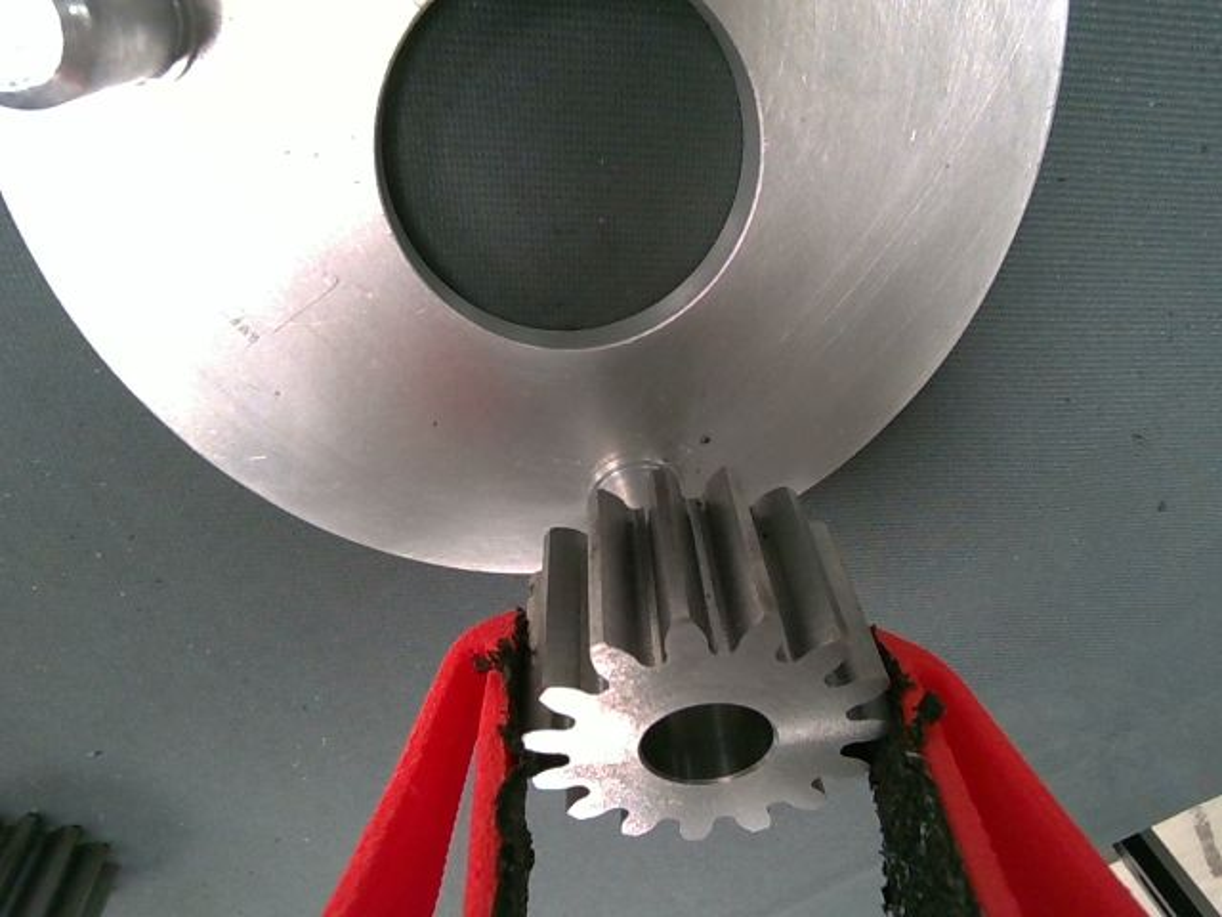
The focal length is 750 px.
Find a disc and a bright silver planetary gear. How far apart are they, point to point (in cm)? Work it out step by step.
Disc: at (205, 214), depth ≈ 8.9 cm
Bright silver planetary gear: at (711, 673), depth ≈ 7.5 cm
Gap in the image plane ≈ 7.9 cm
Depth gap = 8.9 - 7.5 = 1.4 cm
Total distance = sqrt(gap in the image plane^2 + depth gap^2) = sqrt(7.9^2 + 1.4^2) = 8.0 cm
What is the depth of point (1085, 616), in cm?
17.6
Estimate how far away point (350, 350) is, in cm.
10.2
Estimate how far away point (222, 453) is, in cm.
10.7
